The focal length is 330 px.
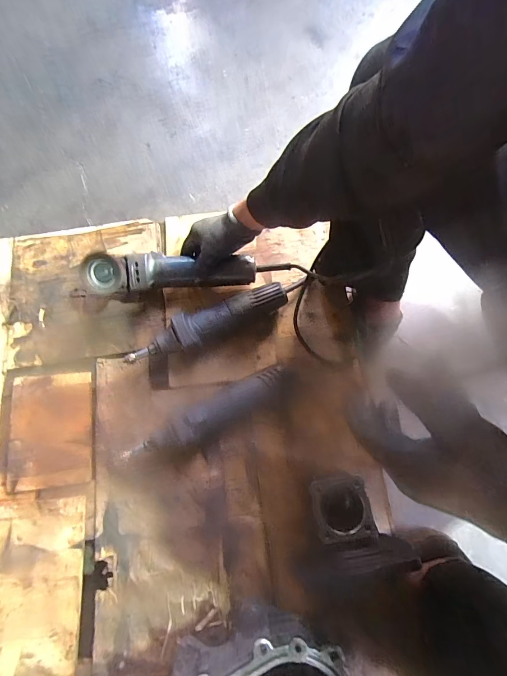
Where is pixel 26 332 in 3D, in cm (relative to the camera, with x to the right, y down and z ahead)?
(-41.2, -1.1, 60.0)

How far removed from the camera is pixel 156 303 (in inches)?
24.26

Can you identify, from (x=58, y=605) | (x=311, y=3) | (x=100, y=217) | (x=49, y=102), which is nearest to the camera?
(x=58, y=605)

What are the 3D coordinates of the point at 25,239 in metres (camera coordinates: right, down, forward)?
(-0.452, -0.196, 0.657)

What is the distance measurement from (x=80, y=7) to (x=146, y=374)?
1.201 metres

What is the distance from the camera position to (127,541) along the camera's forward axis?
19.83 inches

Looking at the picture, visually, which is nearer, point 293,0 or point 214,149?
point 214,149

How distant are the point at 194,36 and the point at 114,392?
42.91 inches

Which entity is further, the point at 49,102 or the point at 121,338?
the point at 49,102

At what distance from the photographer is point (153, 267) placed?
565 mm

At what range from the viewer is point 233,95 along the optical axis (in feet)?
3.007

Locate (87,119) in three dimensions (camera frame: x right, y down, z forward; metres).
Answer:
(-0.456, -0.599, 0.908)

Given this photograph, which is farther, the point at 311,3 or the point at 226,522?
the point at 311,3

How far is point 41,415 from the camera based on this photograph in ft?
1.831

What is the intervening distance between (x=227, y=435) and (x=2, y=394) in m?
0.395

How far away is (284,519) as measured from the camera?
0.516 meters

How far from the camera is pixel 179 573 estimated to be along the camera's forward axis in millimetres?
492

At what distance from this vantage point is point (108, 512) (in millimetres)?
521

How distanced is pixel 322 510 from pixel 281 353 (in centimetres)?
24.1

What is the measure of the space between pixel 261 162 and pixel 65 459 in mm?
774

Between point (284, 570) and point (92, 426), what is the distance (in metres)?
0.376

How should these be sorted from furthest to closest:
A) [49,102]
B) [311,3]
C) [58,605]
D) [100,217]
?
1. [311,3]
2. [49,102]
3. [100,217]
4. [58,605]

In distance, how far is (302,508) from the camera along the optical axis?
523 mm
